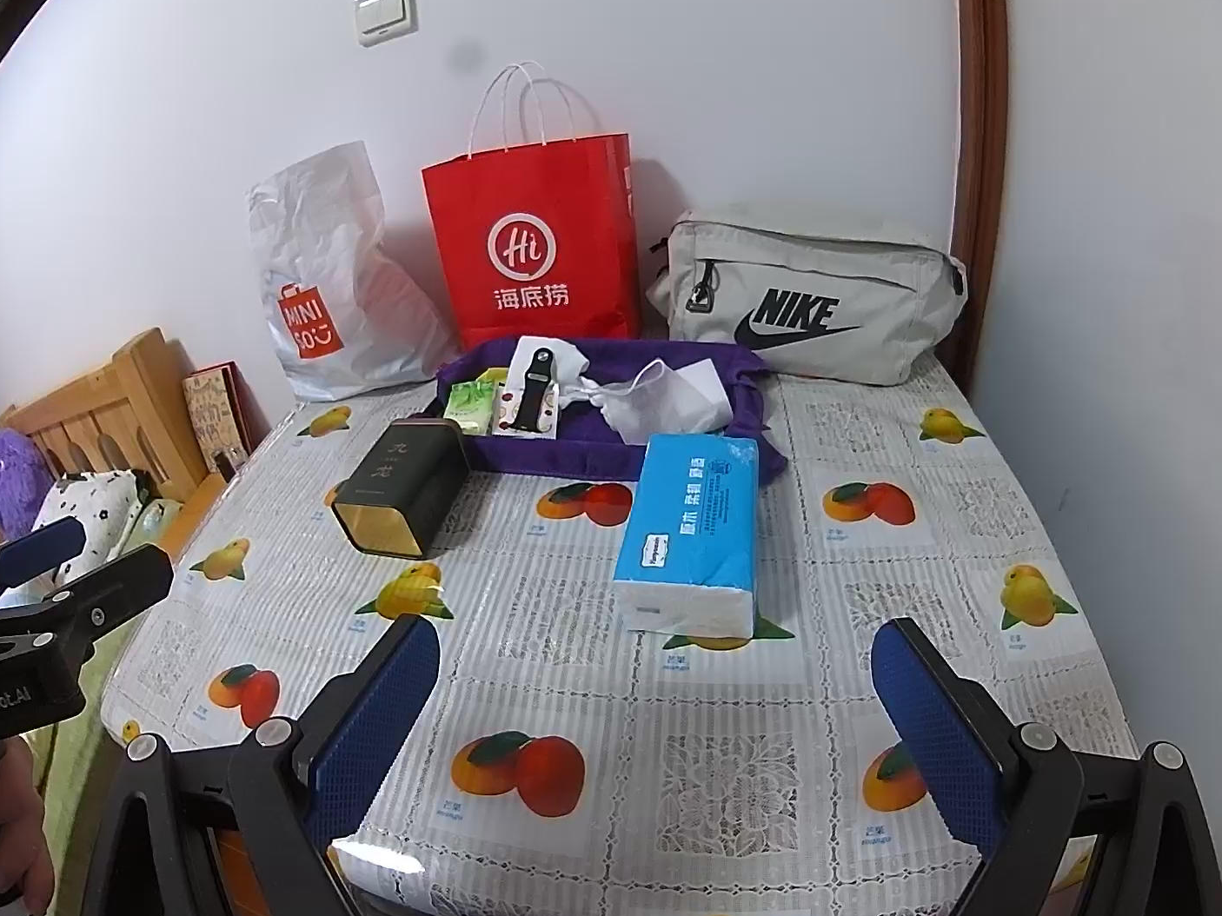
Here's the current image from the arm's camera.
Operator: Which object is larger in real-world size, the grey Nike bag near column 826, row 292 or the blue pack near column 686, row 567?
Robot: The grey Nike bag.
Operator: Toward the red bag near column 536, row 225, how far does the grey Nike bag near column 826, row 292 need to go in each camera direction: left/right, up/down, forward/back?
Robot: Left by 32.6 cm / up by 8.1 cm / forward by 0.2 cm.
Operator: Holding the camera still, in which sideways direction must the white plastic bag near column 352, row 327 be moved to be centred in the image?
Robot: Right.
Operator: right or left: where does the blue pack near column 686, row 567 have to go to get to the white plastic bag near column 352, row 327?
Robot: Left.
Operator: in terms of distance from the camera, is the blue pack near column 686, row 567 farther or closer than the red bag near column 536, row 225?
Robot: Closer.
Operator: Is the blue pack near column 686, row 567 a place that the white plastic bag near column 352, row 327 reaches by moving closer to the camera or farther from the camera?
Robot: Closer.
Operator: Which direction in the image, down or up, should the blue pack near column 686, row 567 be moved toward the grey Nike bag near column 826, row 292?
Robot: Up.
